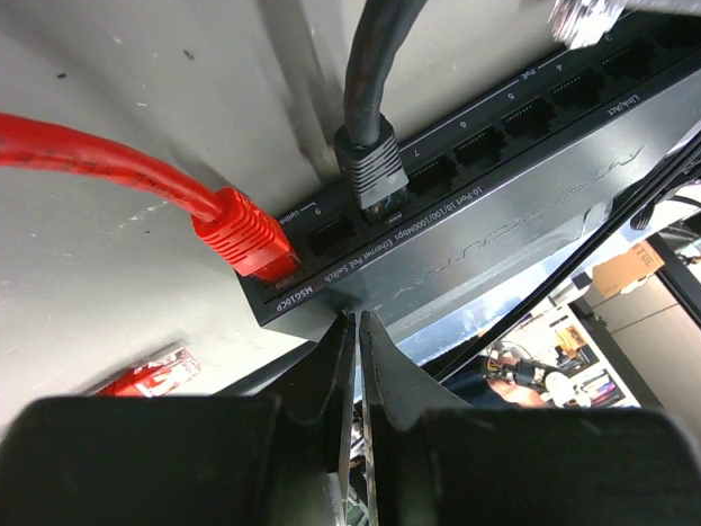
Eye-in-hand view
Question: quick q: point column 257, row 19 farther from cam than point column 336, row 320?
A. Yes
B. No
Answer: B. No

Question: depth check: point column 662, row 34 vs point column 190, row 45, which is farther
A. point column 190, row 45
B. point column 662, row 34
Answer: B. point column 662, row 34

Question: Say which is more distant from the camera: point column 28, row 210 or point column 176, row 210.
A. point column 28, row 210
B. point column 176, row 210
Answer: B. point column 176, row 210

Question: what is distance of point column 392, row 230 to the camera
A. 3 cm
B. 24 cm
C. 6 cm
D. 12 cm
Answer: D. 12 cm

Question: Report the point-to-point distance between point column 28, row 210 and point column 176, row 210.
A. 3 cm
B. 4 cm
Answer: A. 3 cm

